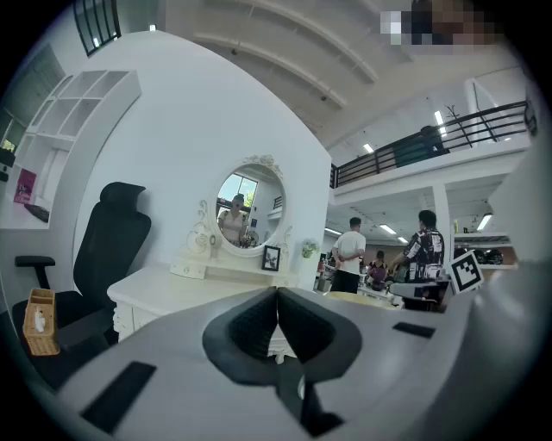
Question: Depth to the point at (255, 250), please. Roughly is fine.
Answer: approximately 81 cm

Question: What distance separates the point at (219, 180) from the camera? Roughly is fine.
Answer: approximately 74 cm

Question: Hey, which is nearer the camera, the point at (305, 107) or the point at (311, 202)?
Answer: the point at (311, 202)

Question: Q: distance between the point at (265, 239) and the point at (262, 199)? Roughly is fine.
Answer: approximately 29 cm

